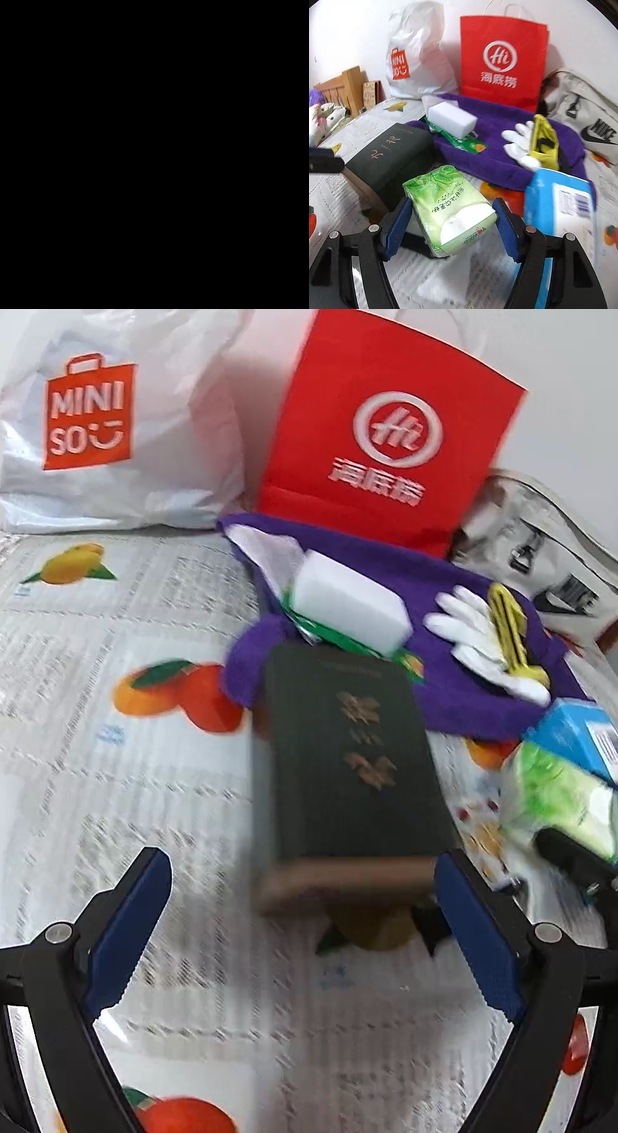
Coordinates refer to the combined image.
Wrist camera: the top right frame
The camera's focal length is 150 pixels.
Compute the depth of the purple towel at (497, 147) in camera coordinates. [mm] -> 270 mm
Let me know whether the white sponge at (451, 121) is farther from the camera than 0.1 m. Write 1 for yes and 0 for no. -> 1
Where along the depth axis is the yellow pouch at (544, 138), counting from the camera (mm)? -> 229 mm
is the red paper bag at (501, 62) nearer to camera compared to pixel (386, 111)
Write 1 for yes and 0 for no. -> 1
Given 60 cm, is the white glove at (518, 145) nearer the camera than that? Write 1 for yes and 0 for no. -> 1
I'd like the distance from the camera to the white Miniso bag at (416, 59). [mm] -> 316 mm
